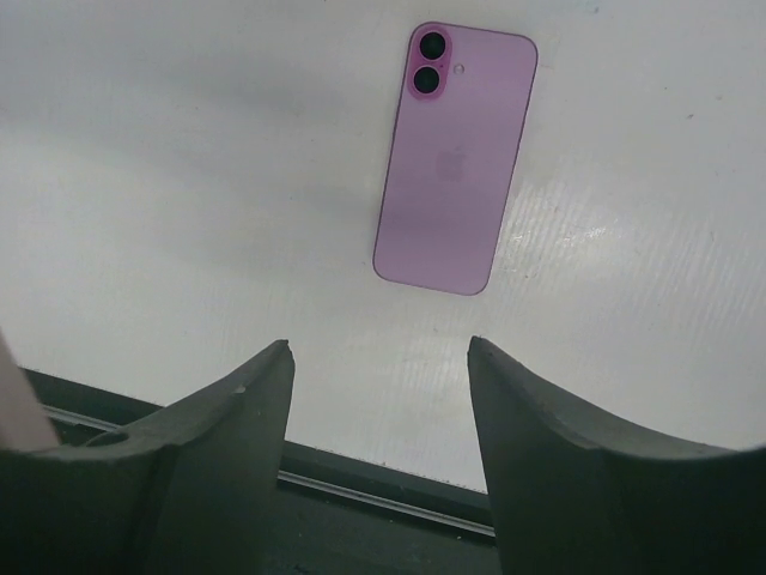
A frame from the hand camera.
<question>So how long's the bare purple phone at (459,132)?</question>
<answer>close to 14.5 centimetres</answer>
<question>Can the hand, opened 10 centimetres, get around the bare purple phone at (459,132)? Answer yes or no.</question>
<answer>Yes.</answer>
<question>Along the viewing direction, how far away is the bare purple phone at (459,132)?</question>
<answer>Approximately 26.4 centimetres.</answer>
